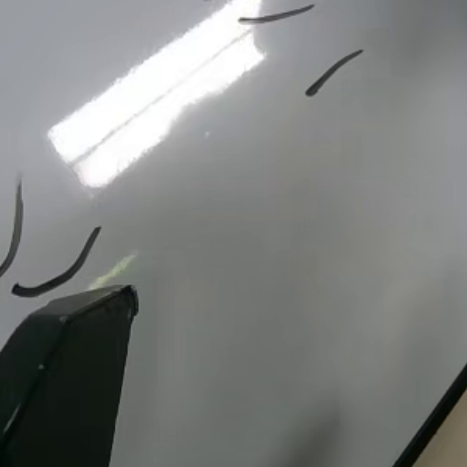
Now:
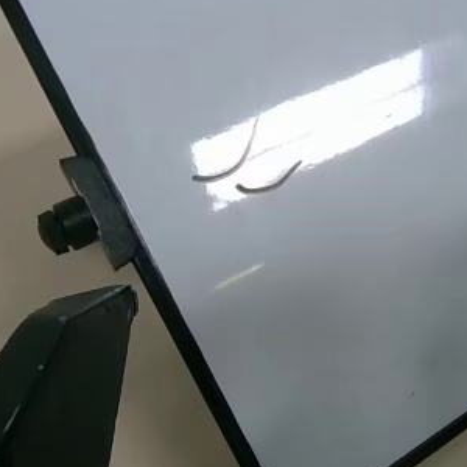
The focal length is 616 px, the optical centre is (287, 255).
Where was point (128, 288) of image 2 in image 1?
on the gripper
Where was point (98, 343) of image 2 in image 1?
on the gripper
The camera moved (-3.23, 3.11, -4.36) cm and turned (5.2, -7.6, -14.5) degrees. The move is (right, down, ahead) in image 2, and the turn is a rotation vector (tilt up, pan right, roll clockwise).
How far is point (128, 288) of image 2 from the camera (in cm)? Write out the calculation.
Match in image 1: it moves with the camera, so can't triangulate
Depth ≈ 10.4 cm
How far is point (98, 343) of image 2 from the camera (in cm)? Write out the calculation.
Match in image 1: it moves with the camera, so can't triangulate
Depth ≈ 8.7 cm
